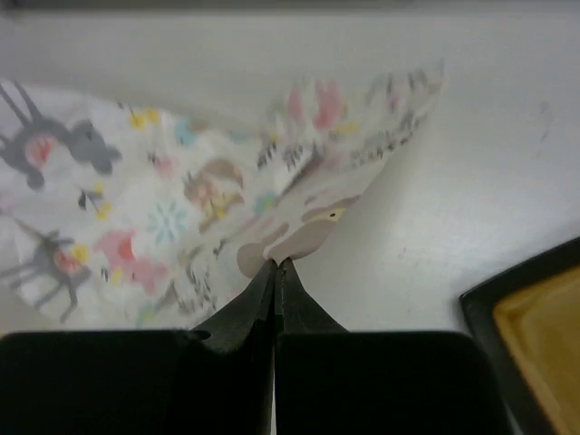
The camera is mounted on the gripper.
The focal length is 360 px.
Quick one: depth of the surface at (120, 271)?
34.4 cm.
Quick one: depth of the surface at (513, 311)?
31.0 cm.
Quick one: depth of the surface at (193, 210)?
34.5 cm.
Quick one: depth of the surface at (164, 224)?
34.7 cm.
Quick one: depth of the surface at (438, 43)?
39.2 cm.
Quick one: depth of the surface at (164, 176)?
35.9 cm.
